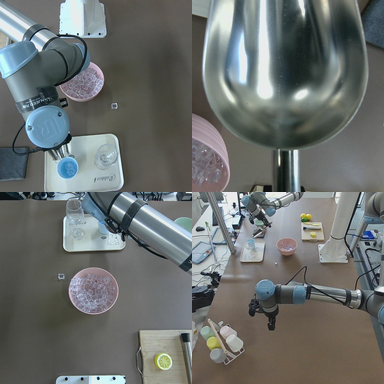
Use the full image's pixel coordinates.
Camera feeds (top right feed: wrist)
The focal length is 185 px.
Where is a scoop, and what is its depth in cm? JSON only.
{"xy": [285, 72], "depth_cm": 15.8}
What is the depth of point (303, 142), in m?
0.134
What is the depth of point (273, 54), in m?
0.163
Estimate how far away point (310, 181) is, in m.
0.498
